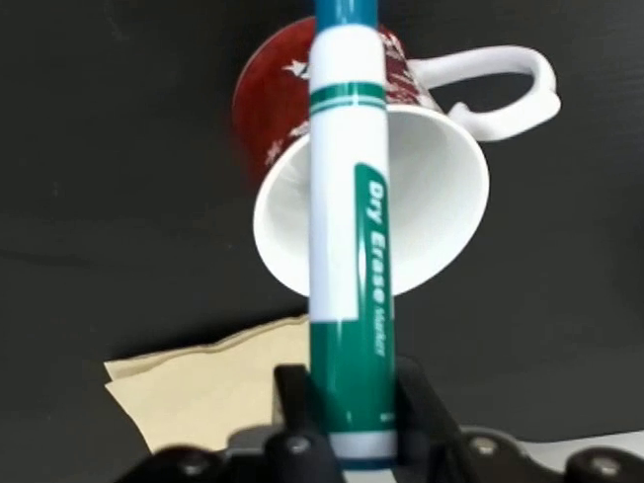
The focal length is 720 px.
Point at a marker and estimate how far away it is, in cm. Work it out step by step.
Position in the image: (351, 288)
Opposite edges: (310, 222), (388, 221)
Size in pixels = sqrt((388 - 310)^2 + (222 - 221)^2) = 78 px
Real size: about 1.6 cm
Distance = focal length * real size / size in pixels = 720 * 1.6 / 78 = 14.8 cm
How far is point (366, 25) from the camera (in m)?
0.16
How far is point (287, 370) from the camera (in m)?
0.16
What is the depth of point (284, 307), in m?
0.44
